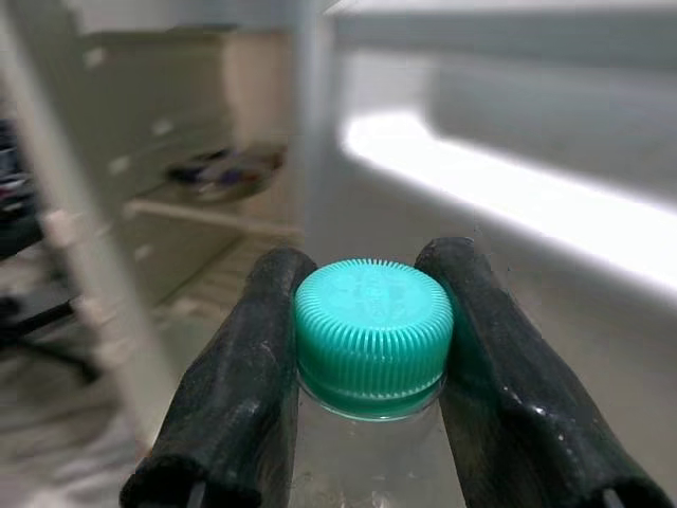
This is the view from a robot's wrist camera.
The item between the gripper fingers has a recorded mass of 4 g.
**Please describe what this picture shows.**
The picture shows two black gripper fingers on either side of a ribbed green cap, with a bright strip of light on a grey surface and a blurred room in the background.

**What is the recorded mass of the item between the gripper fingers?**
The recorded mass of the item is 4 g.

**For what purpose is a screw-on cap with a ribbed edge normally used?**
Sealing a bottle

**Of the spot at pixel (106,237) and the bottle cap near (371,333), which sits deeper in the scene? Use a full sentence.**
Comparing the spot at pixel (106,237) with the bottle cap near (371,333), the object at greater depth is the spot at pixel (106,237).

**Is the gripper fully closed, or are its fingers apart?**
Fingers apart, around an object

